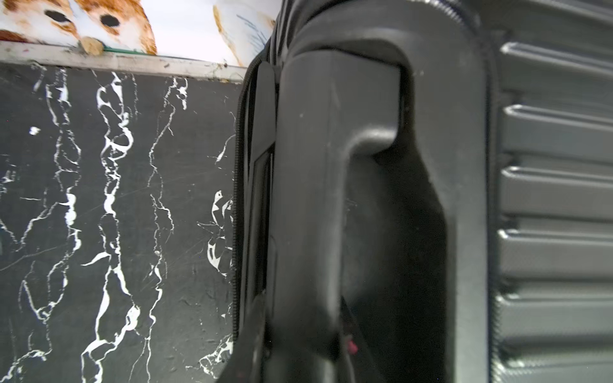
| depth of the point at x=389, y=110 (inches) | 2.9 |
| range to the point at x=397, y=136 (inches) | 3.0 |
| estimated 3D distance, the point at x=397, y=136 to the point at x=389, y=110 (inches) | 0.4 |
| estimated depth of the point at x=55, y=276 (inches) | 7.9 |
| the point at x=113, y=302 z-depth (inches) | 8.1 |
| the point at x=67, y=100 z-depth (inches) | 8.8 |
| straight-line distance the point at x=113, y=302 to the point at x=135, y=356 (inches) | 2.1 |
